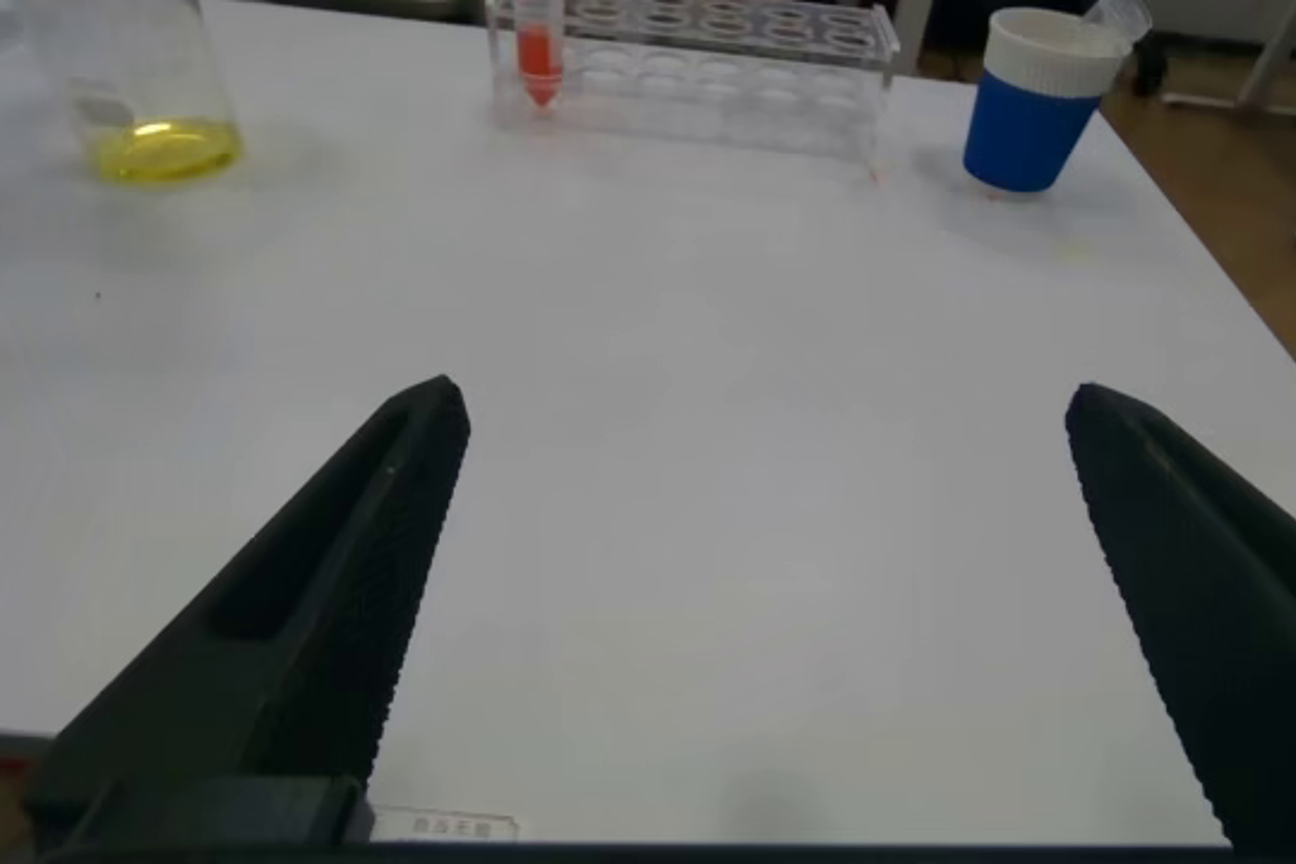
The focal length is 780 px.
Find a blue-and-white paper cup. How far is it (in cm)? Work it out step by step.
Position in the image: (1054, 58)
Edge pixels: (977, 90), (1090, 113)
Size in the image = sqrt((1090 - 977)^2 + (113 - 90)^2) = 115 px
Actual size ≈ 6.4 cm
Distance from the camera = focal length * actual size / size in the image = 780 * 6.4 / 115 = 43.4 cm
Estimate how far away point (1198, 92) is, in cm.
282.8
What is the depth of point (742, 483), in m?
0.295
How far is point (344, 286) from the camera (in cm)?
36.1
